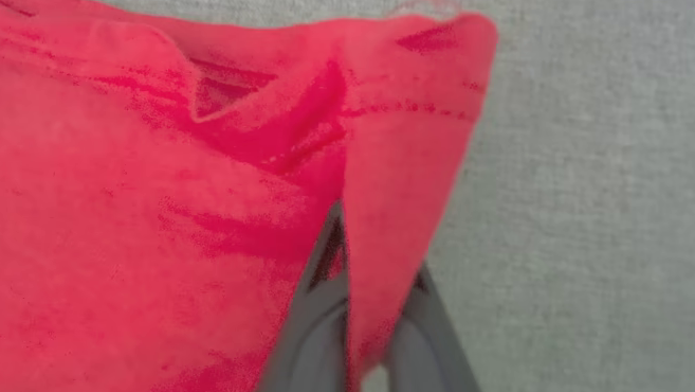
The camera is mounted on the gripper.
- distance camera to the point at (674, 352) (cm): 15.6
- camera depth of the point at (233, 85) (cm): 15.9
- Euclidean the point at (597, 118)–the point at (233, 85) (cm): 11.9
